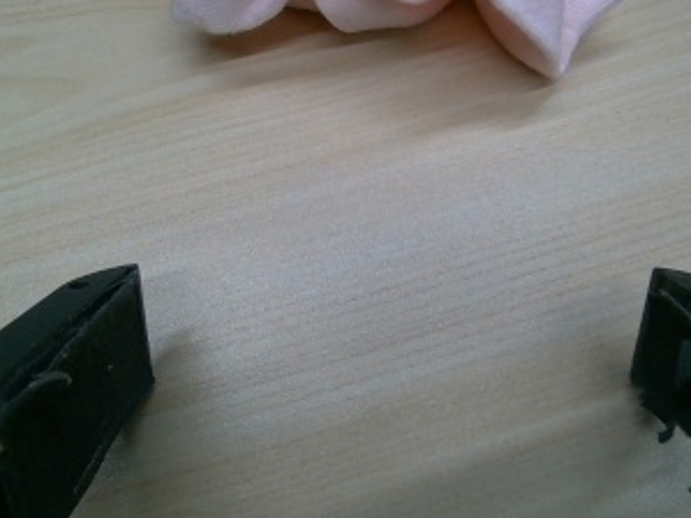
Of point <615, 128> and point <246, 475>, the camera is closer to point <246, 475>.
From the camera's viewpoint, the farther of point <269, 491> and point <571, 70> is point <571, 70>.
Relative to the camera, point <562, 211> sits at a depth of 10.9 cm.
